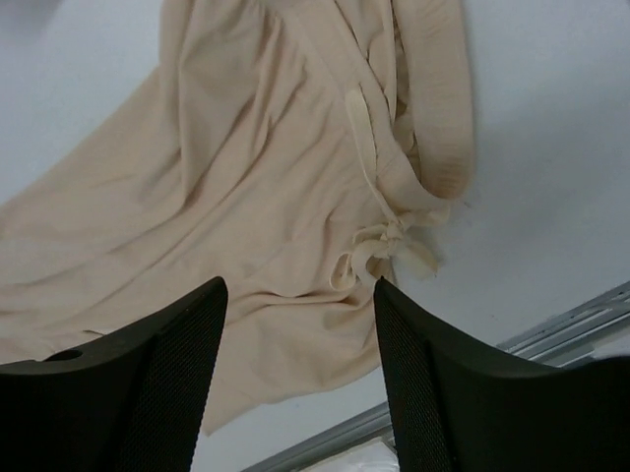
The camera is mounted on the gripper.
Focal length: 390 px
Report the depth value at pixel (351, 410).
[1] 37.4 cm
[2] 56.9 cm

1

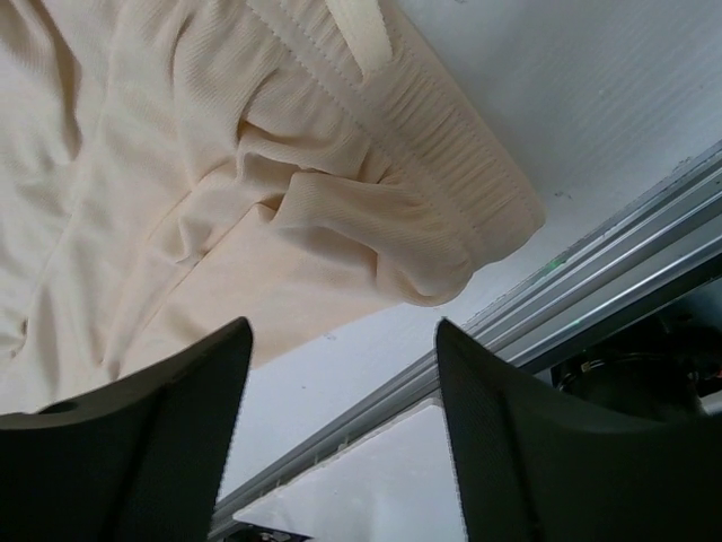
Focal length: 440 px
Report the depth value at pixel (382, 95).
[1] 8.5 cm
[2] 14.5 cm

2

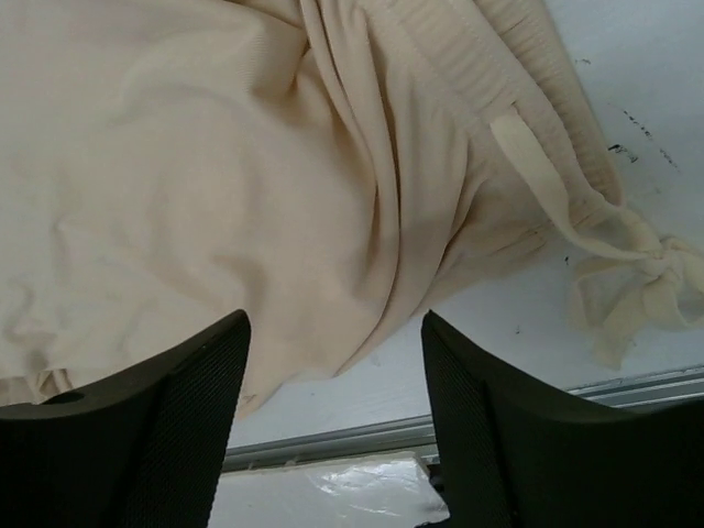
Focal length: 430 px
Report the depth value at pixel (540, 406).
[1] 25.9 cm
[2] 13.5 cm
[3] 7.0 cm
[4] 49.8 cm

3

